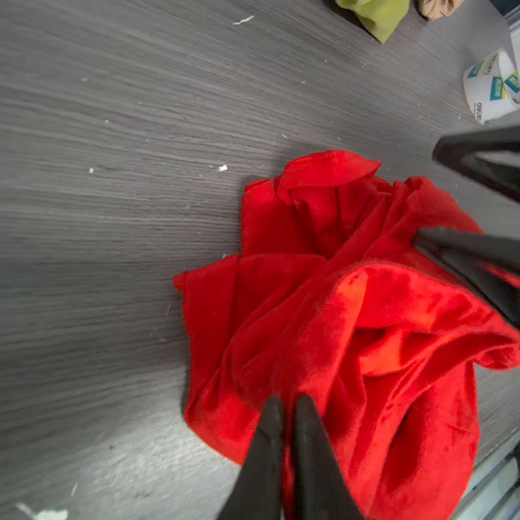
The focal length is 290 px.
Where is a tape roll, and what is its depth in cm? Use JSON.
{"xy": [491, 78], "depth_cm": 41.2}
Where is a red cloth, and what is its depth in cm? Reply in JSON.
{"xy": [329, 315], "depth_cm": 10.5}
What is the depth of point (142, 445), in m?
0.142
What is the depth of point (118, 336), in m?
0.144
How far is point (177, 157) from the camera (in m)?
0.175
